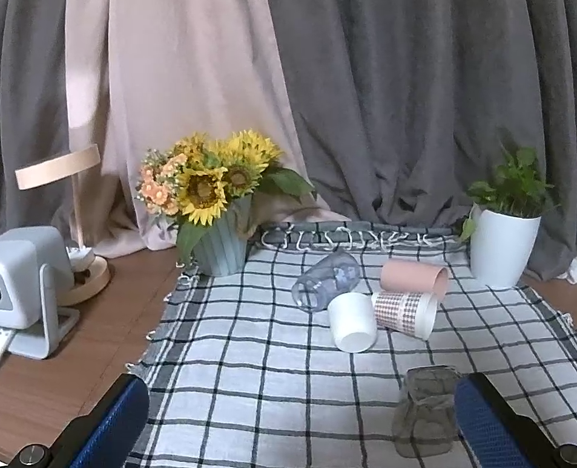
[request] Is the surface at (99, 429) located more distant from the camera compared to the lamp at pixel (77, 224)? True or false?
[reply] False.
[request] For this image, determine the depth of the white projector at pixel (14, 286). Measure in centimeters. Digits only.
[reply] 42.4
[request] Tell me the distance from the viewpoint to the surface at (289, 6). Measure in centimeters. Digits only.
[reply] 65.2
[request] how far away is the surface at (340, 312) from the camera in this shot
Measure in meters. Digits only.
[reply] 0.493
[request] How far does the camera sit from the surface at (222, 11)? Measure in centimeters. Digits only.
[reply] 62.9
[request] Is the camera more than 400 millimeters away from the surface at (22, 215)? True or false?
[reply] True.
